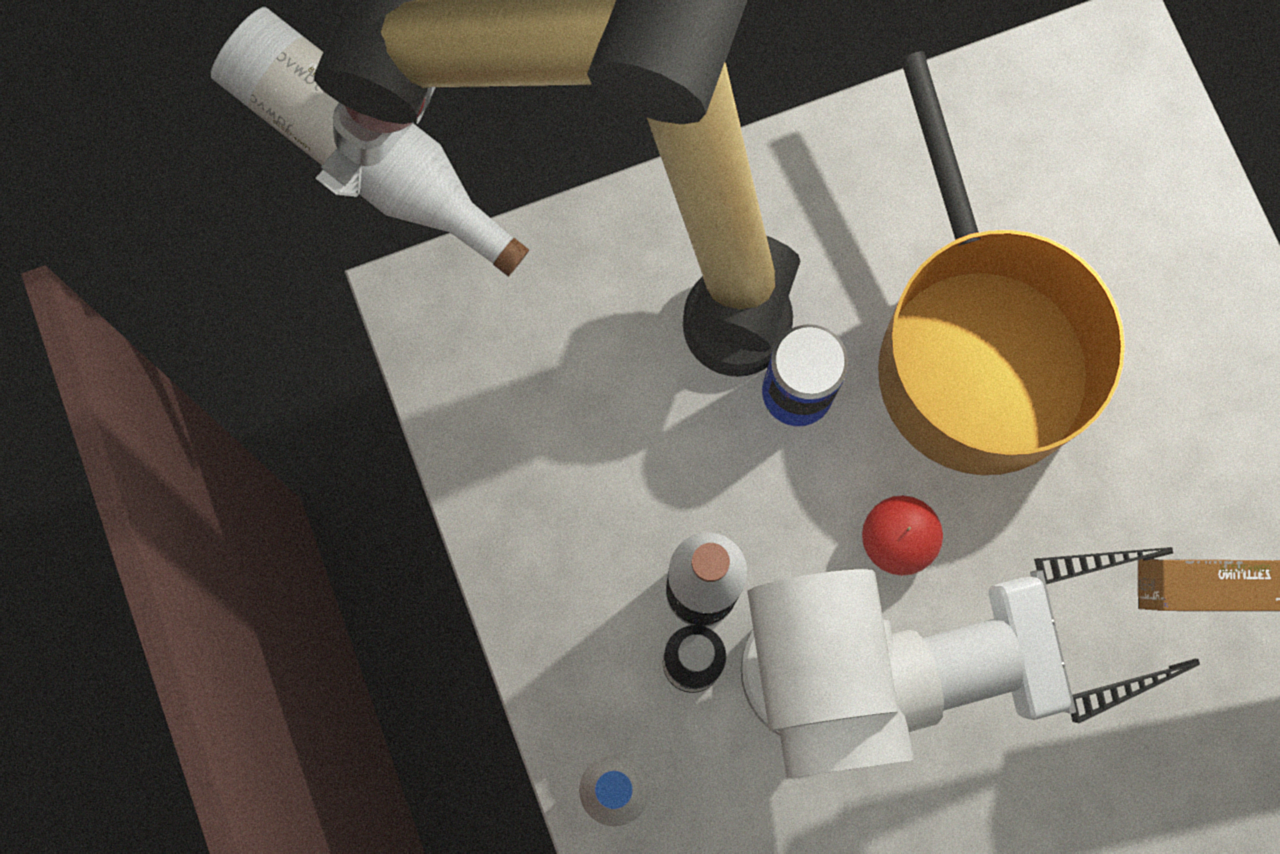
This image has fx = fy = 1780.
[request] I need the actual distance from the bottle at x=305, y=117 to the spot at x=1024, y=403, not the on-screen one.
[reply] It comes to 0.69 m.
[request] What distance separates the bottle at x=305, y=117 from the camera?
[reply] 1.49 m.
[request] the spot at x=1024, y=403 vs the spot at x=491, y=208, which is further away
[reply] Looks like the spot at x=491, y=208.
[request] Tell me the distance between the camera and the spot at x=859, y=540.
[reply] About 1.61 m from the camera.
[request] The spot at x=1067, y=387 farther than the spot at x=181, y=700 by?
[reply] By about 0.29 m.
